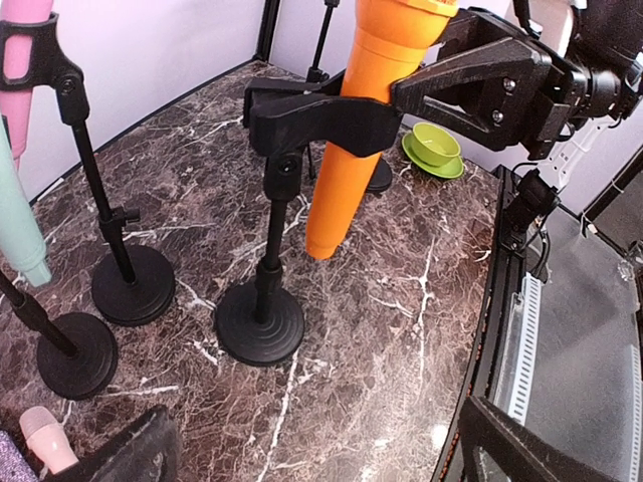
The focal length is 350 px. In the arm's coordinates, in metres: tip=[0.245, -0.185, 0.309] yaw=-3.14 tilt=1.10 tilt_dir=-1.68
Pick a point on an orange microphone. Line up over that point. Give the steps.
Orange microphone: pixel (396, 32)
Going straight down, the gripper lands at: (260, 459)
Error right in the image ≈ 0.016 m
Error up in the image ≈ 0.123 m
Image right, in the arm's axes = (cos(yaw), sin(yaw)) = (cos(-3.14), sin(-3.14)) = (-1.000, -0.002)
Image up, in the arm's axes = (-sin(yaw), cos(yaw)) = (0.002, -1.000)
Move = error right × image right + error up × image up = 0.016 × (-1.000, -0.002) + 0.123 × (0.002, -1.000) = (-0.016, -0.123) m
New position = tip + move = (0.245, -0.185) + (-0.016, -0.123) = (0.229, -0.308) m
Length of the move = √((-0.016)² + (-0.123)²) = 0.124 m
Lined up before the move (within 0.02 m)? 0.124 ≥ 0.02, so no
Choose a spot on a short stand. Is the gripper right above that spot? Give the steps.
Short stand: pixel (257, 316)
Going straight down, the gripper lands at: (260, 459)
Error right in the image ≈ -0.015 m
Error up in the image ≈ 0.160 m
Image right, in the arm's axes = (cos(yaw), sin(yaw)) = (cos(-3.14), sin(-3.14)) = (-1.000, -0.002)
Image up, in the arm's axes = (-sin(yaw), cos(yaw)) = (0.002, -1.000)
Move = error right × image right + error up × image up = -0.015 × (-1.000, -0.002) + 0.160 × (0.002, -1.000) = (0.015, -0.160) m
New position = tip + move = (0.245, -0.185) + (0.015, -0.160) = (0.260, -0.345) m
Length of the move = √(0.015² + (-0.160)²) = 0.161 m
Lined up (within 0.02 m)? 0.161 ≥ 0.02, so no
